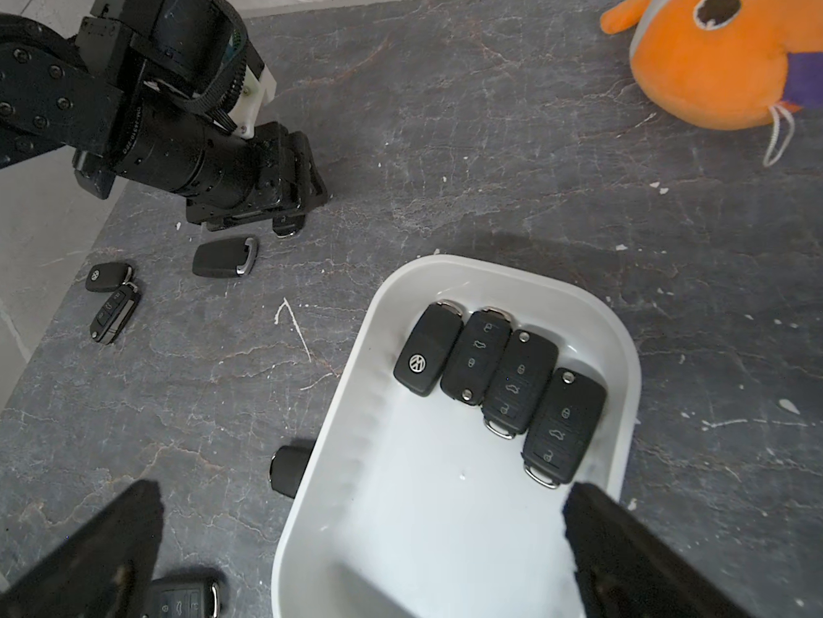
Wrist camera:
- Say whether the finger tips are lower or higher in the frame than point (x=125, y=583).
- higher
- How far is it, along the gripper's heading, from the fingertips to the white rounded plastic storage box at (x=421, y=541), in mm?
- 111 millimetres
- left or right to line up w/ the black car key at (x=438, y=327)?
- right
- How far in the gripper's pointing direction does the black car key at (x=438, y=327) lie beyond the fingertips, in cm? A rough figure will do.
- 20 centimetres
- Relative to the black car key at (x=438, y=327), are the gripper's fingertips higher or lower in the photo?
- lower
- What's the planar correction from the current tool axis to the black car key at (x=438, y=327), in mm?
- 51 millimetres right, 96 millimetres down
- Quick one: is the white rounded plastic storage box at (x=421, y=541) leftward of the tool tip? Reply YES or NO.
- NO
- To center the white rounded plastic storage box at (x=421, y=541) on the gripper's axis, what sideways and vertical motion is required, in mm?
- 35 millimetres right, 195 millimetres down
